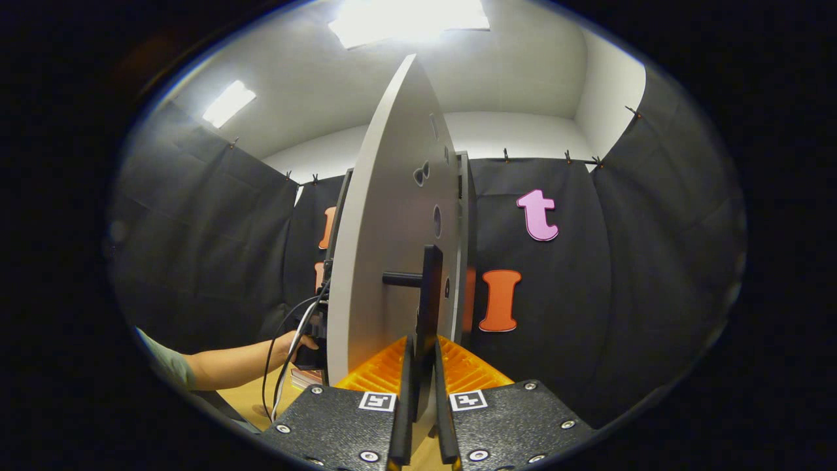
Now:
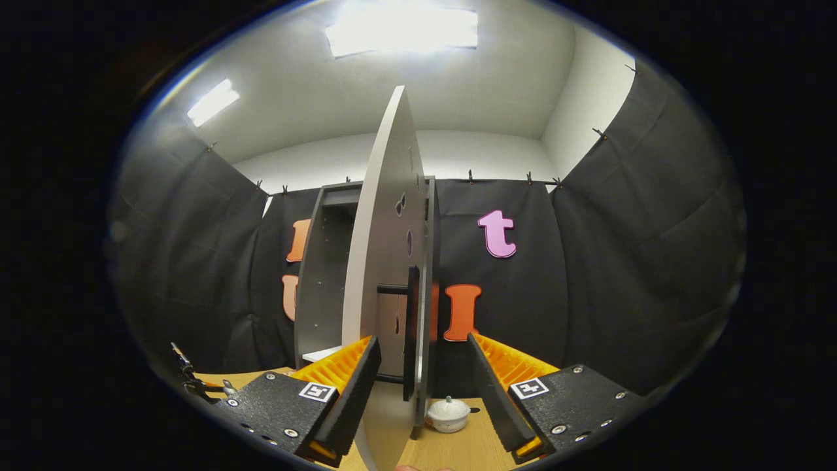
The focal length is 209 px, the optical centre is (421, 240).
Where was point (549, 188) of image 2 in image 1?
[589, 167]
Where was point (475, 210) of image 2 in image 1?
[513, 190]
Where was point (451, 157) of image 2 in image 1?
[485, 138]
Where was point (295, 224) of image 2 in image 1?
[327, 211]
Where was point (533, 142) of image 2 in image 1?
[567, 121]
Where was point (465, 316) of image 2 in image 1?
[503, 305]
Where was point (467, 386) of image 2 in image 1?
hidden
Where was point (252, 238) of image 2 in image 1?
[284, 228]
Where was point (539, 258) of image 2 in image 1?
[582, 242]
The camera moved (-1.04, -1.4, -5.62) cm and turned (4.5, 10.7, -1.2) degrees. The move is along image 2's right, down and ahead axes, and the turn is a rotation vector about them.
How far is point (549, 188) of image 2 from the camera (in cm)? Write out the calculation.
Same point in image 1: (589, 167)
Lens distortion: too large to triangulate
Depth ≈ 108.7 cm
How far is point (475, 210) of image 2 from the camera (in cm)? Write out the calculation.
Same point in image 1: (513, 190)
Lens distortion: too large to triangulate
Depth ≈ 106.4 cm
